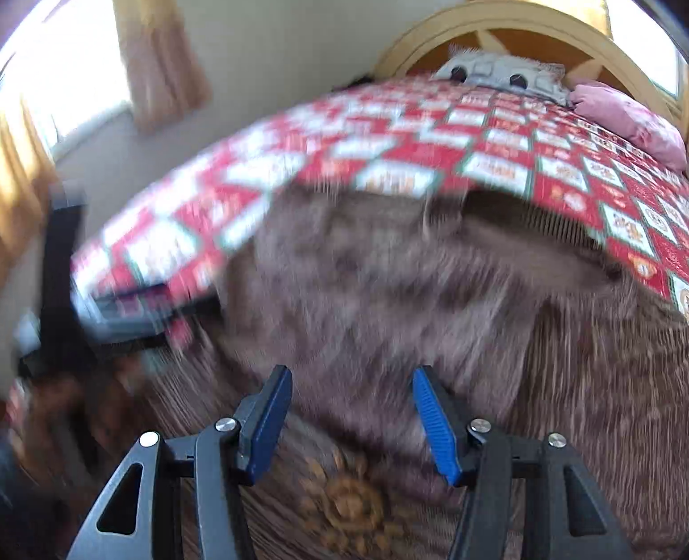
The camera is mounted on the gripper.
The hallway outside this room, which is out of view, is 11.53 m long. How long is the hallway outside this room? The hallway outside this room is 11.53 m long.
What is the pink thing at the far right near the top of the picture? A pillow
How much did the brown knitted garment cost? Can't tell from the photo
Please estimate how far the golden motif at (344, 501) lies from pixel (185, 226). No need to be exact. 34cm
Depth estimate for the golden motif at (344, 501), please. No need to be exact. 10cm
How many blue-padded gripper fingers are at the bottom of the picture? Two
